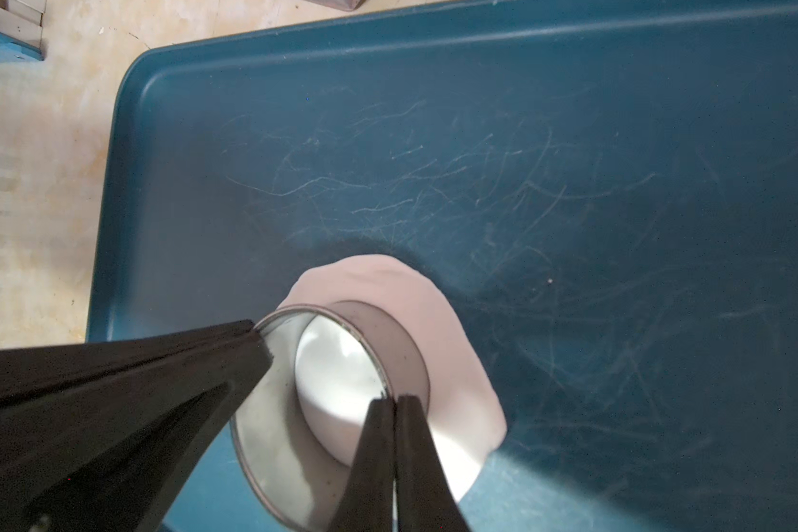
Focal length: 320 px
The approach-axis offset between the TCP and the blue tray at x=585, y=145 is 49 mm.
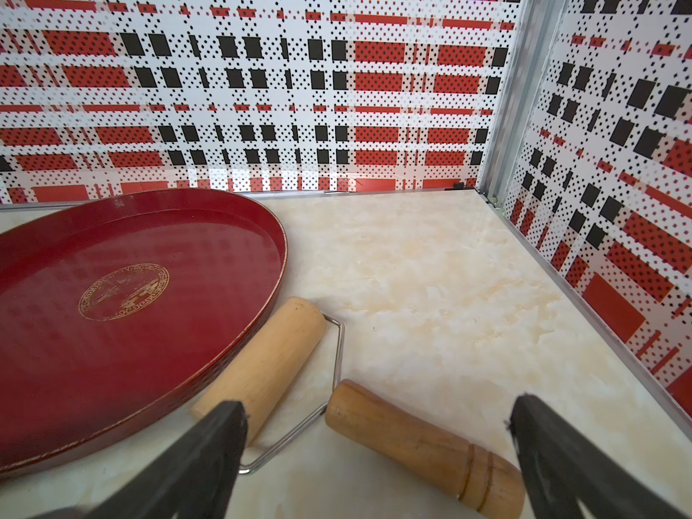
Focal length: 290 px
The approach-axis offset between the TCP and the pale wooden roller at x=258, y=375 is 72 mm.
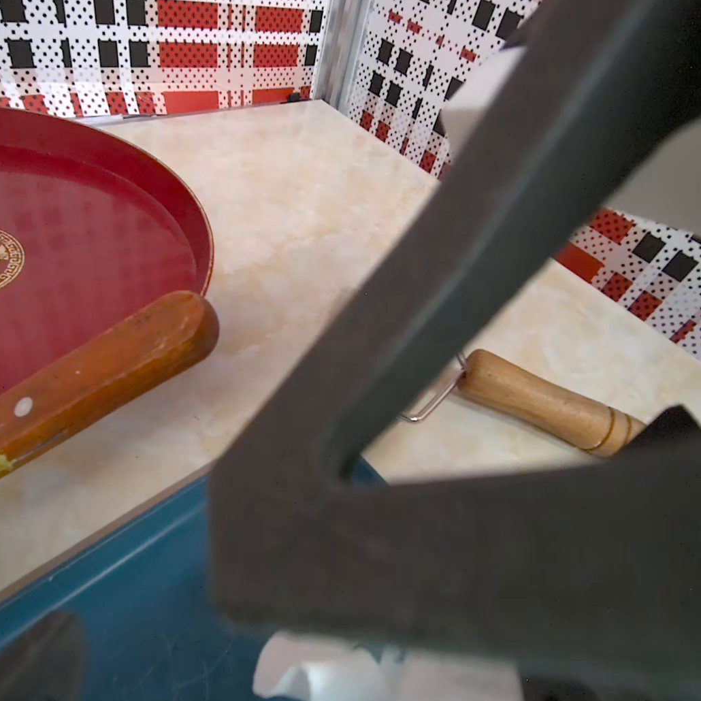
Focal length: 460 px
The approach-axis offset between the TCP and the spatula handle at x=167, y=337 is 79 mm.
